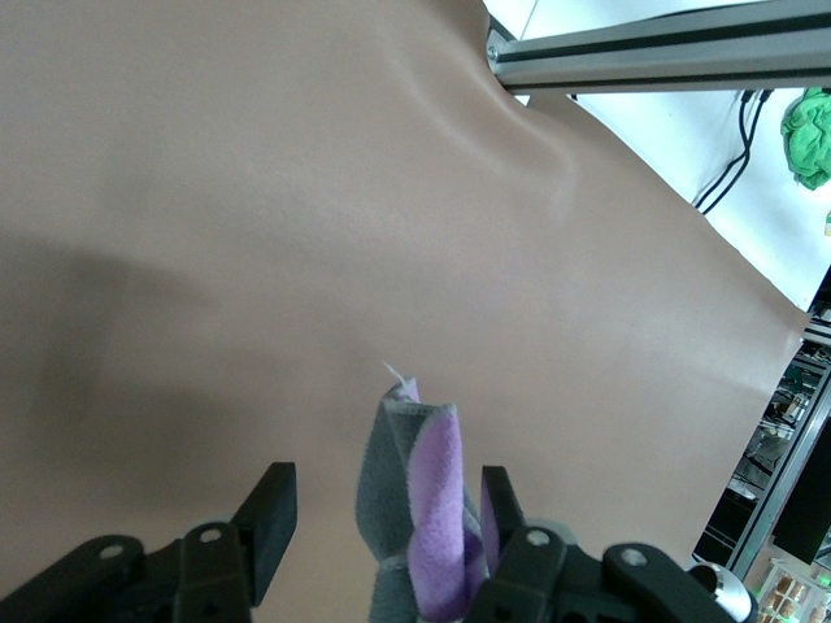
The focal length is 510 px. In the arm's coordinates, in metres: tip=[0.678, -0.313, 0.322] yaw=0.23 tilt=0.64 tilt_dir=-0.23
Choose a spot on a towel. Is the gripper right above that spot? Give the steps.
Towel: pixel (423, 499)
Spot straight below the gripper: (189, 282)
Gap right in the picture ≈ 0.015 m
Gap up in the picture ≈ -0.006 m
Picture right, in the arm's axes = (cos(yaw), sin(yaw)) = (cos(0.23), sin(0.23)) = (0.974, 0.228)
Picture up, in the arm's axes = (-sin(yaw), cos(yaw)) = (-0.228, 0.974)
Move = gap right × picture right + gap up × picture up = 0.015 × (0.974, 0.228) + (-0.006) × (-0.228, 0.974) = (0.016, -0.002) m
New position = tip + move = (0.678, -0.313) + (0.016, -0.002) = (0.694, -0.315) m
Length of the move = √(0.016² + (-0.002)²) = 0.016 m
Lined up (within 0.02 m)? 0.016 < 0.02, so yes
